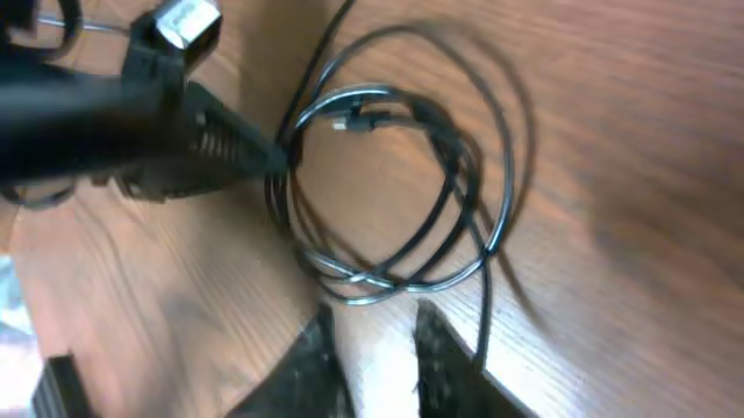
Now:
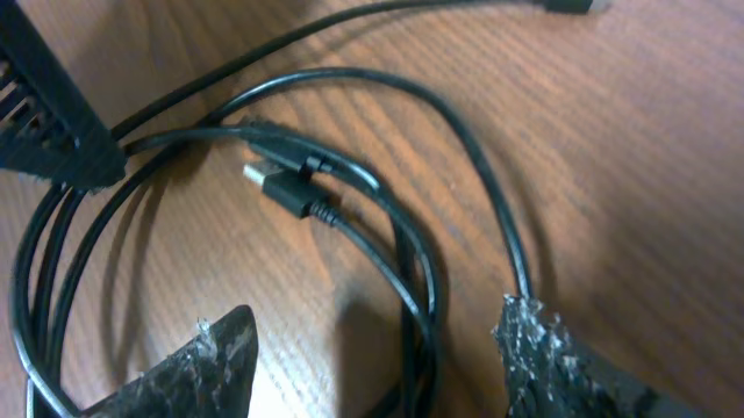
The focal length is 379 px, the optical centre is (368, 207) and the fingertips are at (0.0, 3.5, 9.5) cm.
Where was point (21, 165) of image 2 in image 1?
[249, 175]
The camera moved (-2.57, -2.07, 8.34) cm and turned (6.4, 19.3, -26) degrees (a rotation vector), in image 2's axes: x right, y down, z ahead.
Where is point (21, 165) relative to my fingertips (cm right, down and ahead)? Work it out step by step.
Match in image 1: (249, 175)
Lens distortion: small
Corrected for the turn = (249, 175) rotated by (-6.4, -19.3, 26) degrees = (116, 126)
Disparity in x = 116 - 21 = 95 px
Pixels from centre = 116 - 368 = -252 px
Depth = (focal length * move right - pixels from centre * move ahead) / disparity = (379 * (-2.57) - (-252) * 8.34) / 95 = (-974.03 - (-2101.68)) / 95 = 1127.65 / 95 = 11.9 cm
Right of the camera ≈ -11.1 cm
Down from the camera ≈ -1.3 cm
From the fingertips = (right, down, depth) - fingertips = (-11.1, -1.3, 11.9) - (0.0, 3.5, 9.5) = (-11.1, -4.8, 2.4) cm
Between the fingers? no
